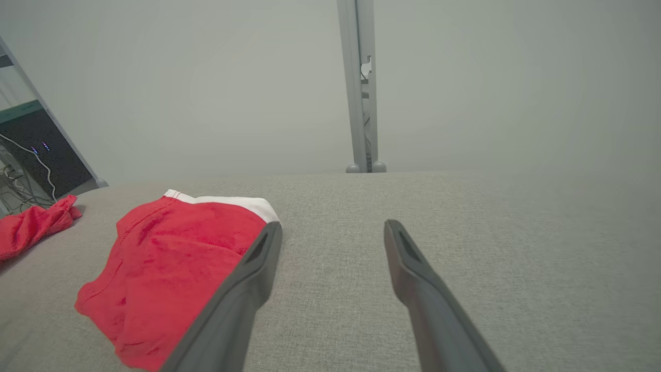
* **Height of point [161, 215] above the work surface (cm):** 5.6
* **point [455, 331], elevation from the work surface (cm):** 13.3
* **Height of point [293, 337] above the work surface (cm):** 0.0
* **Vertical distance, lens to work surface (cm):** 19.7
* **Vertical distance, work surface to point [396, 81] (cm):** 8.1
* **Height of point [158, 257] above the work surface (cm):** 4.8
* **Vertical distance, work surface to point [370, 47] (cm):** 15.4
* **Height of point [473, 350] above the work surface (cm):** 13.4
